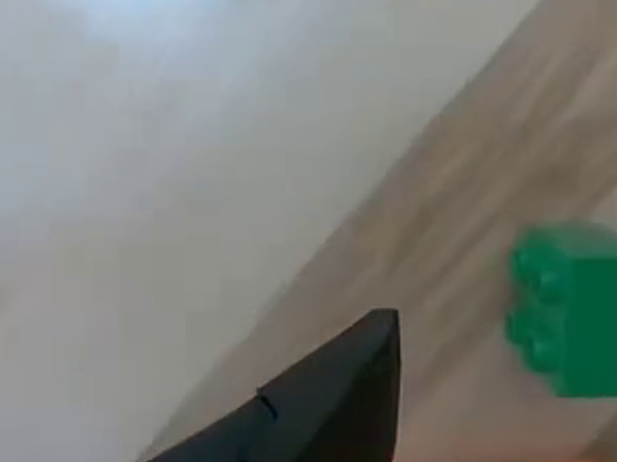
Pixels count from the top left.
(1) Checking: how far is the small green block seen at (580, 306) from my camera right now, in cm?
Solution: 13.1
(2) Checking: how far is point (330, 182) from my camera right now, in cm?
Solution: 15.7
(3) Checking: how far is point (130, 367) from my camera right now, in cm?
Solution: 16.8
(4) Checking: how far is point (395, 65) from my camera right now, in cm?
Solution: 15.1
(5) Checking: how far is point (194, 425) from my camera right now, in cm?
Solution: 17.1
(6) Checking: how far is point (317, 448) from my camera right now, in cm?
Solution: 6.6
